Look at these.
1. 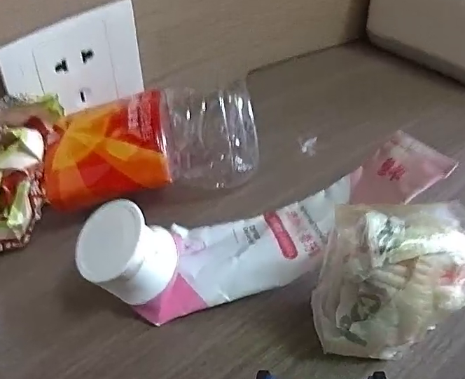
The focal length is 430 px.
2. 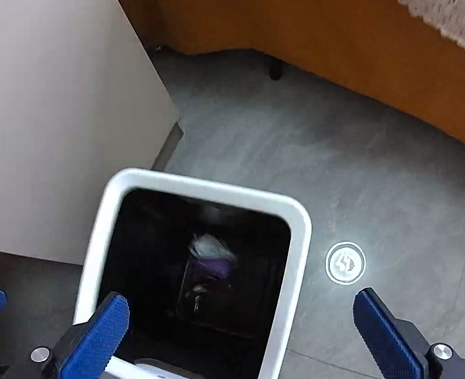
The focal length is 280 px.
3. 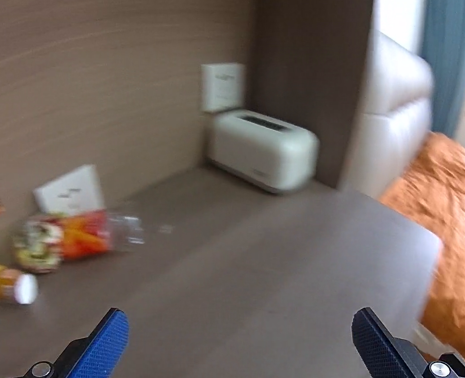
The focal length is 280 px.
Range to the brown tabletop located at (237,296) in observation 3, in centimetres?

27.9 centimeters.

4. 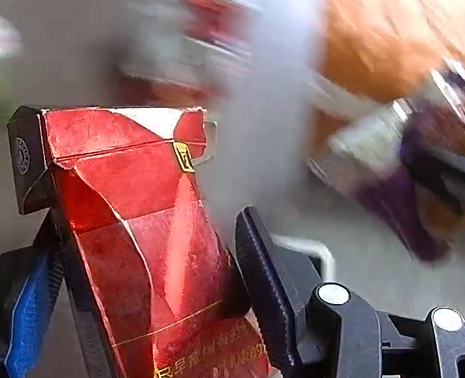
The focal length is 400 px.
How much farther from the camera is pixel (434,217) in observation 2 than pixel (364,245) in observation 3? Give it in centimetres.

13.5 centimeters.

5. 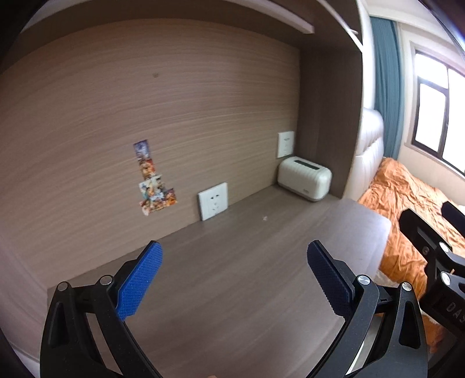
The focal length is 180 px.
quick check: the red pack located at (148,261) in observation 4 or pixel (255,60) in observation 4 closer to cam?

The red pack located at (148,261) in observation 4.

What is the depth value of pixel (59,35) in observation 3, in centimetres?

24.3 centimeters.

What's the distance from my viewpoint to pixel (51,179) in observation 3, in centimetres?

31.2 centimeters.

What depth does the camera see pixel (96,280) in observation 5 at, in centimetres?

28.5 centimeters.

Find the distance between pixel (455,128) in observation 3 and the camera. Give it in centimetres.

164.4 centimeters.

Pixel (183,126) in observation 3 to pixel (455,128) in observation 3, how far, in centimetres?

223.0 centimeters.

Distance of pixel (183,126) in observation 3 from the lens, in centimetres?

45.2 centimeters.

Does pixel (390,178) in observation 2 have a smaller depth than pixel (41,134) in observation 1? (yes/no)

No.

